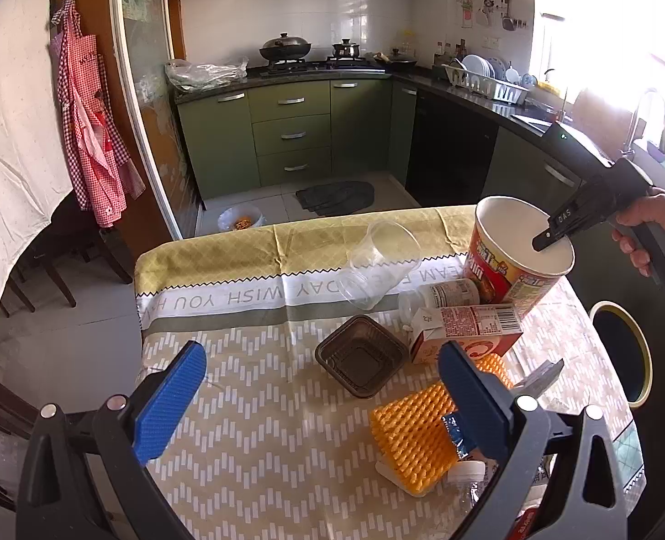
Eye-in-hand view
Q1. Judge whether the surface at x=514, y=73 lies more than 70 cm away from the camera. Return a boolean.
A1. true

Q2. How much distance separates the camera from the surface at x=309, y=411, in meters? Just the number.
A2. 0.234

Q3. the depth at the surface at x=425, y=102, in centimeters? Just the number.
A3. 120.7

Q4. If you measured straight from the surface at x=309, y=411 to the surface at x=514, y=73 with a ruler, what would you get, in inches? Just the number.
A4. 66.0

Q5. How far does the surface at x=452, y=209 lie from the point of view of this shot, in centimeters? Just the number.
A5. 41.1

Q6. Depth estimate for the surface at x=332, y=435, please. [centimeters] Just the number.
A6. 21.9

